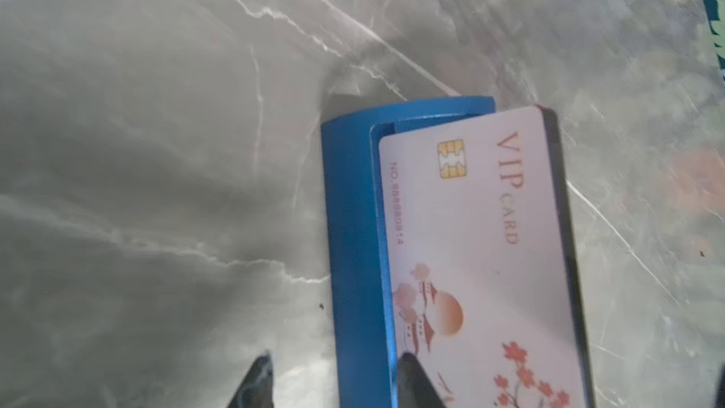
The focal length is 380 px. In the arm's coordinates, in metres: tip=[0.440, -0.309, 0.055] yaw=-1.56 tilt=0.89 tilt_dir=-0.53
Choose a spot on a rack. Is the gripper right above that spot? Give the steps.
Rack: at (354, 273)
Going straight down, the gripper lands at: (286, 347)
Gap right in the image: about 0.018 m
Gap up in the image: about 0.021 m
Image right, in the arm's axes = (cos(yaw), sin(yaw)) = (cos(-1.56), sin(-1.56)) = (0.011, -1.000)
Image up, in the arm's axes = (-sin(yaw), cos(yaw)) = (1.000, 0.011)
Move = gap right * image right + gap up * image up = 0.018 * (0.011, -1.000) + 0.021 * (1.000, 0.011) = (0.021, -0.018) m
New position = tip + move = (0.440, -0.309) + (0.021, -0.018) = (0.461, -0.327) m
Length of the move = sqrt(0.021^2 + (-0.018)^2) = 0.028 m
Lined up (within 0.02 m)? 0.028 >= 0.02, so no
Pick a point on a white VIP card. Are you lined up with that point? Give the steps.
White VIP card: at (481, 273)
Going straight down, the gripper lands at: (286, 347)
Gap right in the image: about 0.040 m
Gap up in the image: about 0.022 m
Image right, in the arm's axes = (cos(yaw), sin(yaw)) = (cos(-1.56), sin(-1.56)) = (0.011, -1.000)
Image up, in the arm's axes = (-sin(yaw), cos(yaw)) = (1.000, 0.011)
Move = gap right * image right + gap up * image up = 0.040 * (0.011, -1.000) + 0.022 * (1.000, 0.011) = (0.022, -0.040) m
New position = tip + move = (0.440, -0.309) + (0.022, -0.040) = (0.462, -0.349) m
Length of the move = sqrt(0.022^2 + (-0.040)^2) = 0.046 m
Lined up (within 0.02 m)? 0.046 >= 0.02, so no
